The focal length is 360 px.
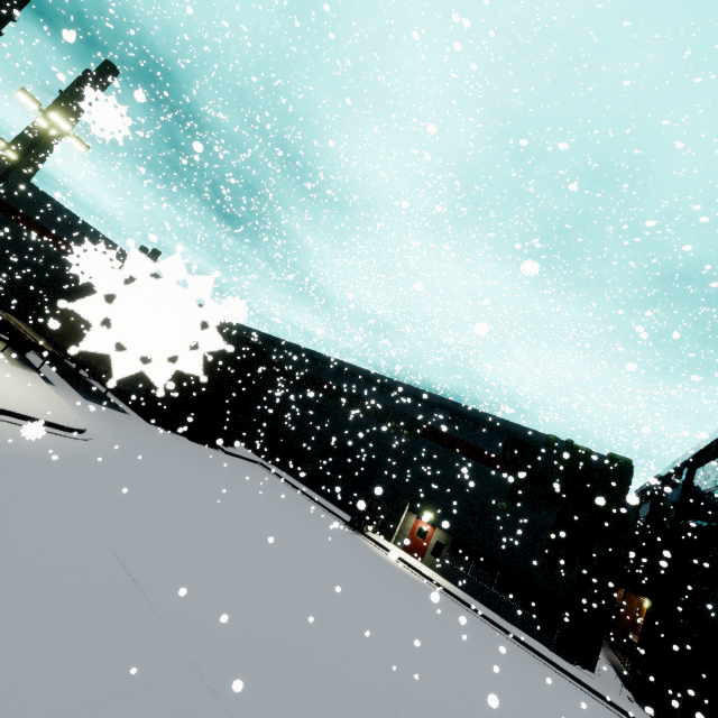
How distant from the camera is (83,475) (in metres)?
10.8

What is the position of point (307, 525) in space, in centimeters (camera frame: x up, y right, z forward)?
(-869, -266, 1872)

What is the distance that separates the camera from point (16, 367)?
17781 millimetres

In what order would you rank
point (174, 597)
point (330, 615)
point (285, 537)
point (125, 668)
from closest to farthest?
point (125, 668) → point (174, 597) → point (330, 615) → point (285, 537)

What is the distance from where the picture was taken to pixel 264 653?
7.24 meters

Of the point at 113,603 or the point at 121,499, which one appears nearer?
the point at 113,603

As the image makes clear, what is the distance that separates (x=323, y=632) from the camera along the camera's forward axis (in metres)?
9.26

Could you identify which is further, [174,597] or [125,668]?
[174,597]

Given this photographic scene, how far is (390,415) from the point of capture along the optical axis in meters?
28.9

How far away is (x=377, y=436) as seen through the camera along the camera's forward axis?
93.4ft

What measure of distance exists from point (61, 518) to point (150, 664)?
14.4ft

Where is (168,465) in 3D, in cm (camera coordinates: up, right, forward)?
(-480, -861, 1625)

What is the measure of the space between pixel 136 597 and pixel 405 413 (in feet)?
75.2

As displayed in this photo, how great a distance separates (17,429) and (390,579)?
1597 centimetres

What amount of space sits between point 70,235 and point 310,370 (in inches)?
979

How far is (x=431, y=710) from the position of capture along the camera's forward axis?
8.38m

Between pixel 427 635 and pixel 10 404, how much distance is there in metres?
16.7

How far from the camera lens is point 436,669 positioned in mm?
10562

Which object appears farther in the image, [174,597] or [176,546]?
[176,546]

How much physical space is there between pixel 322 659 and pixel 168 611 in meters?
3.60

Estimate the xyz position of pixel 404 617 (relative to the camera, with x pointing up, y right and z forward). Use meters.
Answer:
(-9.52, 1.67, 13.21)

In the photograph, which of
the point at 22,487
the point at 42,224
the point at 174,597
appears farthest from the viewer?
the point at 42,224

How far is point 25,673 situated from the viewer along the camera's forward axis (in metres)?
4.52
